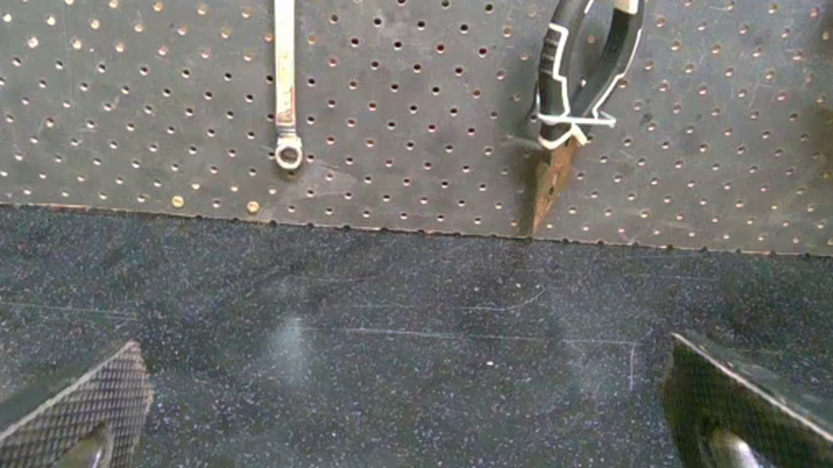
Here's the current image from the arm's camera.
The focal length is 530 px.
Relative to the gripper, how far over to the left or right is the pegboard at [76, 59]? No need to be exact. Left: 8 inches
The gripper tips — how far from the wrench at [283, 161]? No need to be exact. 11 inches
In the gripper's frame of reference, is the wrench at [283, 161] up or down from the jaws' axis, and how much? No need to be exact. Down: 3 inches
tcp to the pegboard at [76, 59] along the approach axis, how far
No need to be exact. 9 inches
